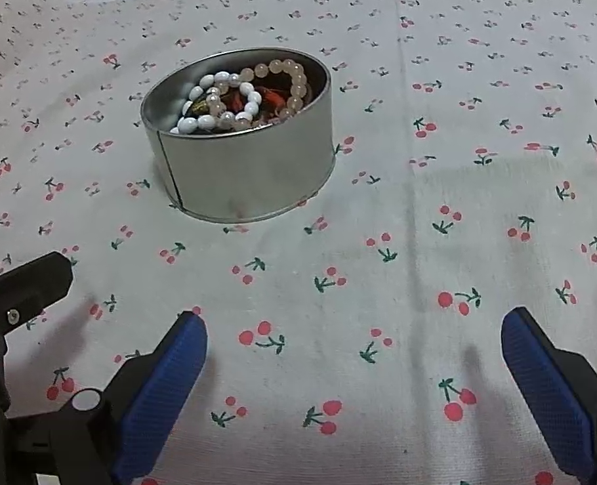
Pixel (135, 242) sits 7 inches from the camera.
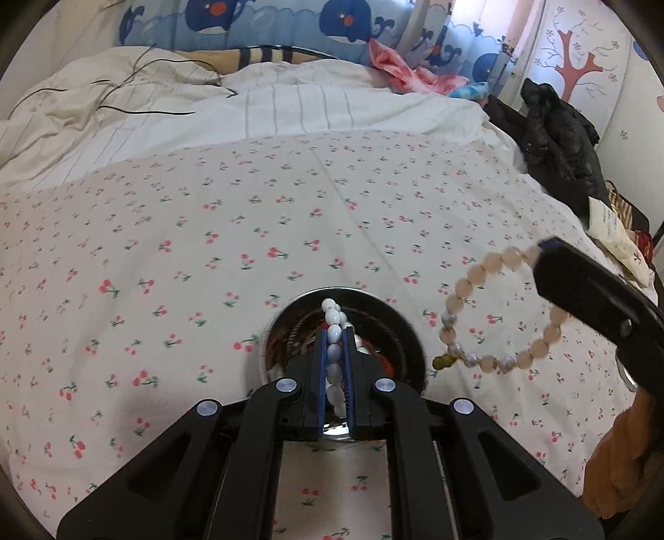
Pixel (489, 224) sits 13 inches from the camera.
